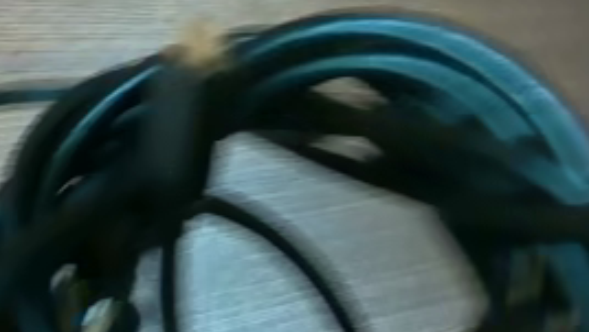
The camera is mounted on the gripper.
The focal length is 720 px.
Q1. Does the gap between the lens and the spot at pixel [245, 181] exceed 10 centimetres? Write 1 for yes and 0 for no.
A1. 1

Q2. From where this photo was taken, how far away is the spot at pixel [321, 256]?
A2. About 37.5 centimetres.

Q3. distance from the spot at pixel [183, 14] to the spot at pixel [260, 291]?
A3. About 13.4 centimetres.

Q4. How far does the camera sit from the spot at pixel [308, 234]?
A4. About 36.7 centimetres.

